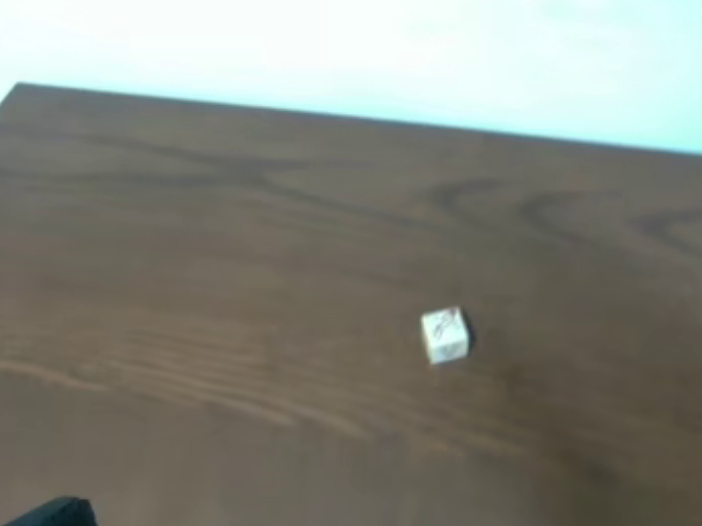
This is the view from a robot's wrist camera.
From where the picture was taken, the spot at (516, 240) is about 23.6 inches away.
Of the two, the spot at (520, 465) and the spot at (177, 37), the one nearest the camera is the spot at (520, 465).
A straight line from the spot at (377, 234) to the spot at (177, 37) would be 13.2 inches long.
